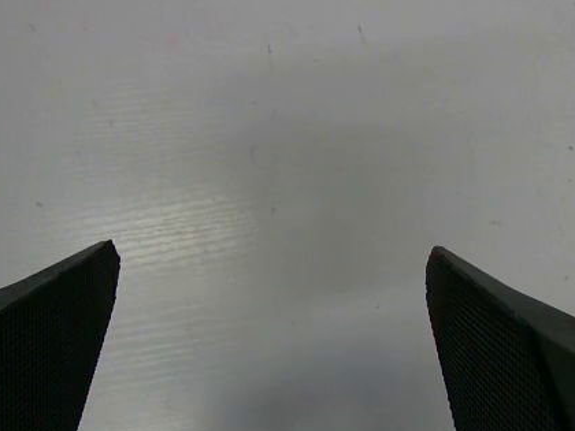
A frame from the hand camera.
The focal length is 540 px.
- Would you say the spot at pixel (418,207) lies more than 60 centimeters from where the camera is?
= No.
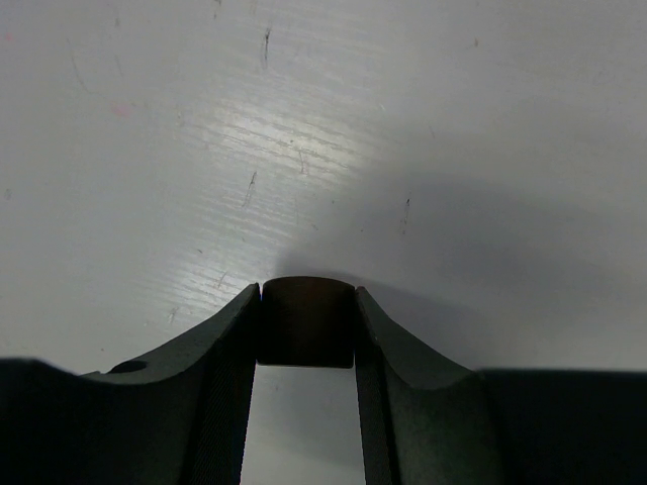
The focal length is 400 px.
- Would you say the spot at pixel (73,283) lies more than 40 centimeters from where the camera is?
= No.
